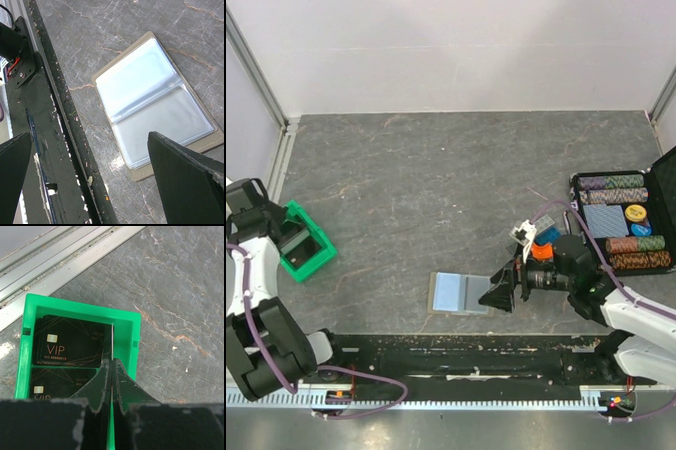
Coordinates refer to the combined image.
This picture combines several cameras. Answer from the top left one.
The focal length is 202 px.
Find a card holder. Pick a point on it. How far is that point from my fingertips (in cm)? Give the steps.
Where the fingertips would meet: at (89, 136), depth ~ 14.9 cm
Card holder: at (155, 105), depth ~ 22.6 cm
Ahead = object depth - fingertip depth = 22.6 - 14.9 = 7.7 cm
Right of the fingertips ~ 7.4 cm
Down from the fingertips ~ -2.6 cm
Straight-line distance = sqrt(ahead**2 + right**2 + down**2) = sqrt(7.7**2 + 7.4**2 + (-2.6)**2) = 11.0 cm
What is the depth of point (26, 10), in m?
0.501
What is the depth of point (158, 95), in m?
0.226
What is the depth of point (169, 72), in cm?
22.3
